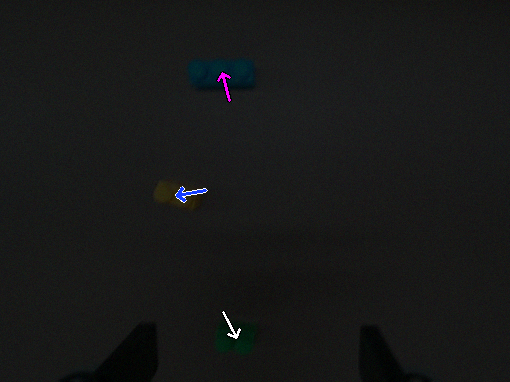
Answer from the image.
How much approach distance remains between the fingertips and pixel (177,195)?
roughly 0.355 m

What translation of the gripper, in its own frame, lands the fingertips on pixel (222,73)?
0.076 m to the left; 0.218 m up; 0.346 m forward

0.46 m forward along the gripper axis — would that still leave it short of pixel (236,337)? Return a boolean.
false

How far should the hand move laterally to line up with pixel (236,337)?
0.063 m to the left

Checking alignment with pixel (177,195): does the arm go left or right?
left

